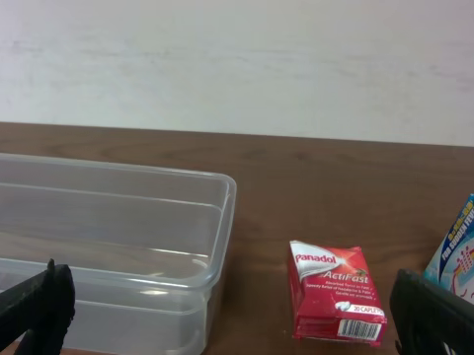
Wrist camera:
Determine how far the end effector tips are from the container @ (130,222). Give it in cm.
25.5
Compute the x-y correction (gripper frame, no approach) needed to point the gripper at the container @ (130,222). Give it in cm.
left: 10.5, then down: 10.8
